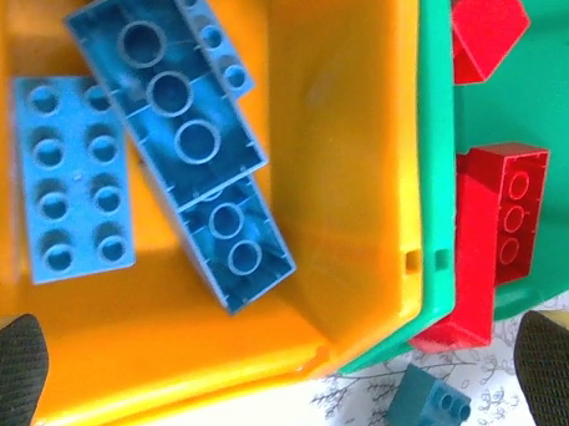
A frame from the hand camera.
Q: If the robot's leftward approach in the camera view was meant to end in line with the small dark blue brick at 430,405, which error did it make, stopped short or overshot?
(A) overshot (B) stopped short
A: A
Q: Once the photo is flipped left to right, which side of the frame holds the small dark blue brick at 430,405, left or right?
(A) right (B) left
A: B
